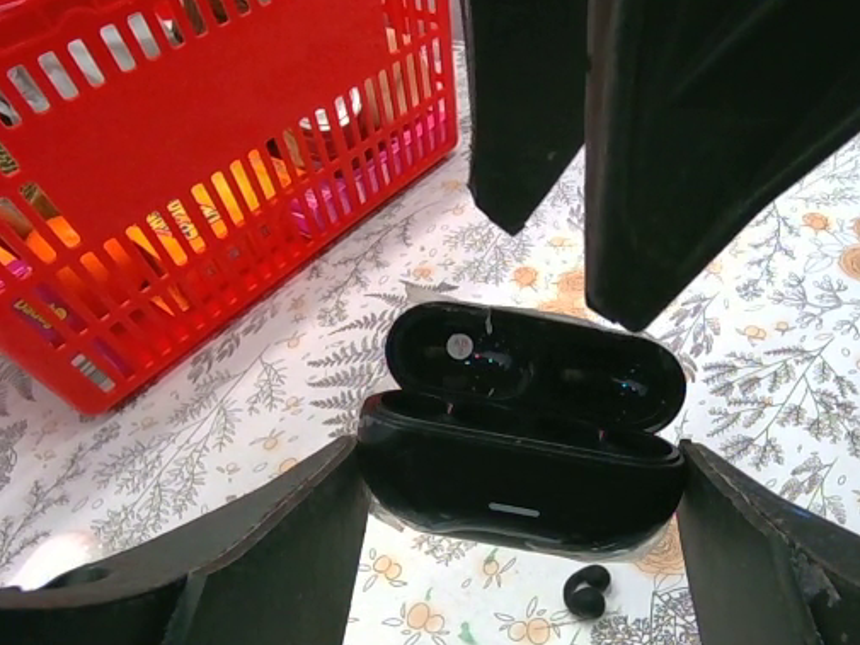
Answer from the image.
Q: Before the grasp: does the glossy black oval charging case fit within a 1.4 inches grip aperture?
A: no
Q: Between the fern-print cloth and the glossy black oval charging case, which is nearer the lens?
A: the glossy black oval charging case
